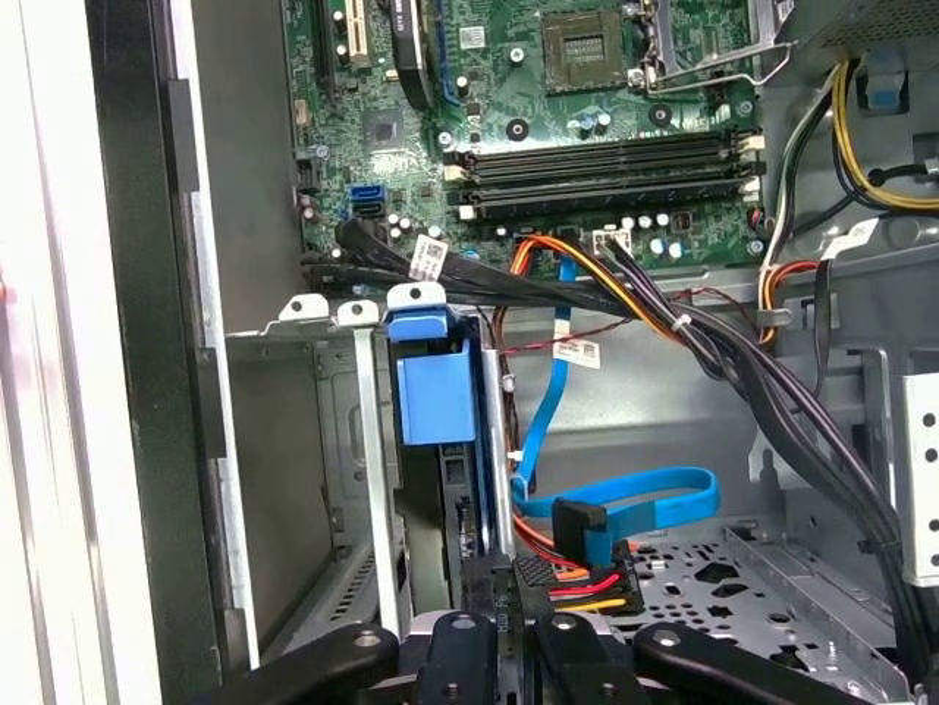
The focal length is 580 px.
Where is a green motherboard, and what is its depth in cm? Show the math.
Pixel: (533, 77)
Edges: (294, 134), (753, 134)
Apparent size = 753 - 294 = 459 px
Actual size ≈ 24.1 cm
Depth = focal length × actual size / apparent size = 580 × 24.1 / 459 = 30.5 cm
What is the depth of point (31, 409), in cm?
34.8
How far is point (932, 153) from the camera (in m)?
0.308
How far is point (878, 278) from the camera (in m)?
0.217
